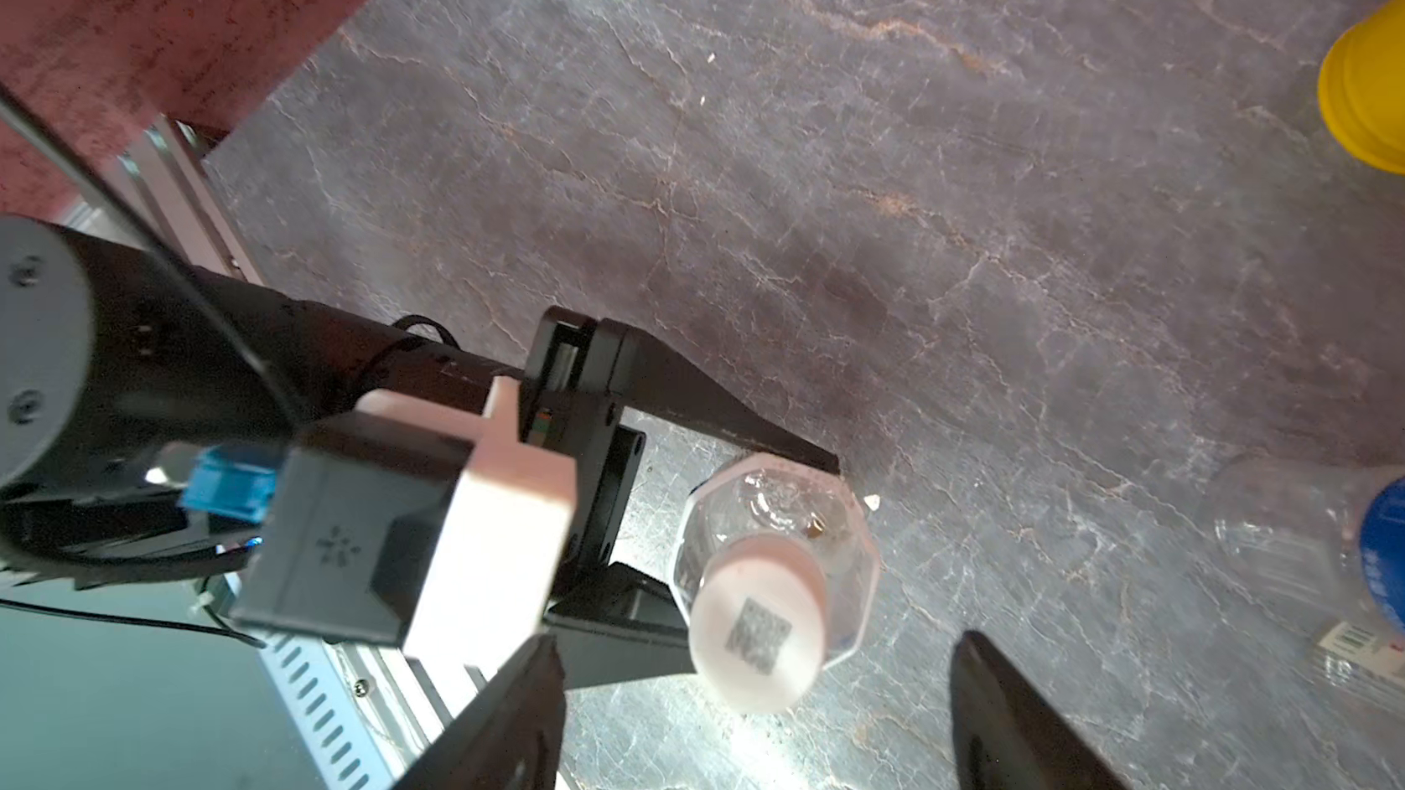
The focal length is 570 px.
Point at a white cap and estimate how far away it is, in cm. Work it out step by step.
Location: (760, 597)
Opposite edges: (689, 623), (825, 623)
Size in pixels = 825 − 689 = 136 px
True size ≈ 2.8 cm
Distance = focal length × true size ÷ size in pixels = 570 × 2.8 ÷ 136 = 11.7 cm
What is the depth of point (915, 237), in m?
0.345
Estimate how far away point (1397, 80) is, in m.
0.277
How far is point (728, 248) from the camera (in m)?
0.363
